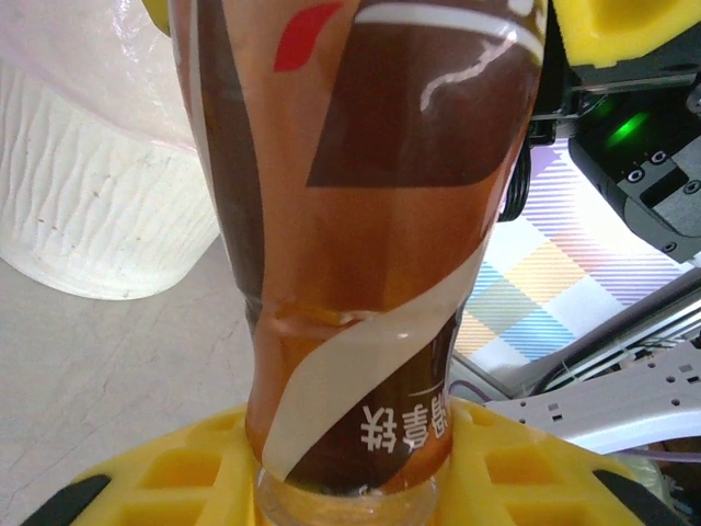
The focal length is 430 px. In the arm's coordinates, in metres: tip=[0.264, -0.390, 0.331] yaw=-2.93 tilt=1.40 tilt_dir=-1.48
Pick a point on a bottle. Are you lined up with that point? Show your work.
Bottle: at (372, 220)
Where the gripper would land if lowered vertically: below the image
Offset right in the image ≈ -0.031 m
Offset up in the image ≈ -0.007 m, ignoring height (the point only appears above the landing spot because of the viewpoint)
Image right, in the arm's axes = (cos(yaw), sin(yaw)) = (cos(-2.93), sin(-2.93)) = (-0.978, -0.210)
Image up, in the arm's axes = (-sin(yaw), cos(yaw)) = (0.210, -0.978)
Move = offset right · image right + offset up · image up = -0.031 · (-0.978, -0.210) + (-0.007) · (0.210, -0.978) = (0.029, 0.013) m
New position = tip + move = (0.264, -0.390) + (0.029, 0.013) = (0.293, -0.377) m
Distance to move = √(0.029² + 0.013²) = 0.032 m
Lined up (within 0.02 m)? 0.032 ≥ 0.02, so no
